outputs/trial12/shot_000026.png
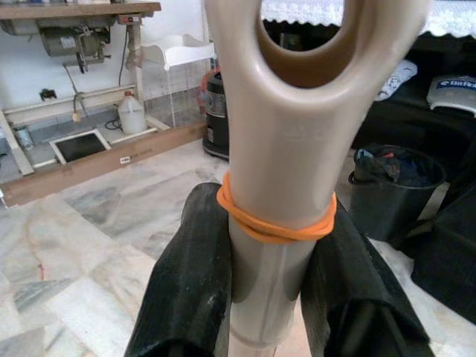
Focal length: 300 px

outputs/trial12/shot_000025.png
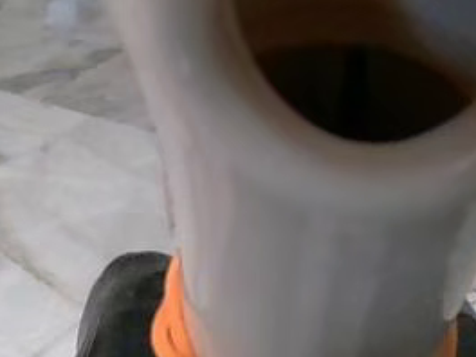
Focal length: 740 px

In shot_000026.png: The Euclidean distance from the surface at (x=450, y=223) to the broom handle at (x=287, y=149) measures 995 millimeters.
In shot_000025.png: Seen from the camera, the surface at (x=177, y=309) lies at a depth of 66 millimeters.
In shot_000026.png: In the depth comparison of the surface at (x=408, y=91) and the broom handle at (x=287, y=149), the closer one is the broom handle at (x=287, y=149).
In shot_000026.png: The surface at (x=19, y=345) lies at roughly 820 millimeters from the camera.
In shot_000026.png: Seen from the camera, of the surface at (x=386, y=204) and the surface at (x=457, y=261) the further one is the surface at (x=386, y=204).
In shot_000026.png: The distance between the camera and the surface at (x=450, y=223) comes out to 855 millimeters.
